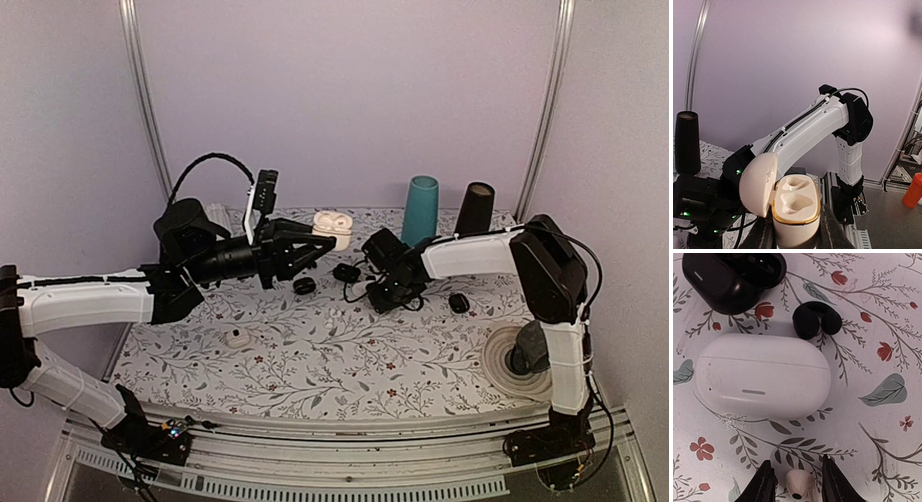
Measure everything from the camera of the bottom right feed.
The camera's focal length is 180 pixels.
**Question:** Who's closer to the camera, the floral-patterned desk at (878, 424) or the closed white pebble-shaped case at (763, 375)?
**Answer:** The closed white pebble-shaped case is closer.

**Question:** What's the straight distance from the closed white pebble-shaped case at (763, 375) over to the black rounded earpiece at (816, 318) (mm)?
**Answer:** Just about 41 mm.

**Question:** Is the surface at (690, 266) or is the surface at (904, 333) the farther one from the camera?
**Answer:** The surface at (904, 333), by depth.

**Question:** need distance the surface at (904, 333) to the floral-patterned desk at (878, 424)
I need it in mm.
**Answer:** 62 mm

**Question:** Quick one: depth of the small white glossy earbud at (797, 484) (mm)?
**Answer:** About 83 mm from the camera.

